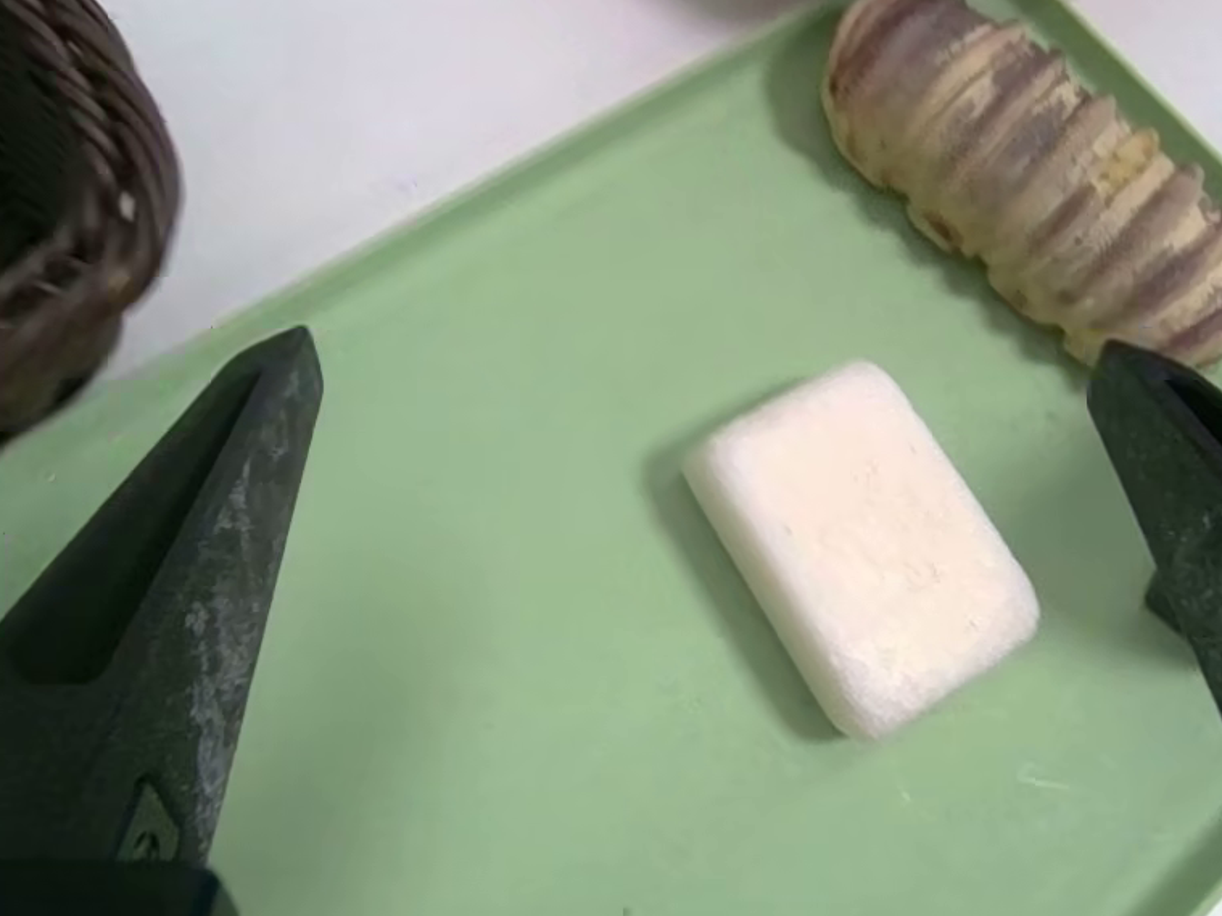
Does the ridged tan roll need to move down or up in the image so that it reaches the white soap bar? Down.
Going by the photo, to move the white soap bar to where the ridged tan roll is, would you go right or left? Right.
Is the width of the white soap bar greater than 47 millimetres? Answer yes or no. Yes.
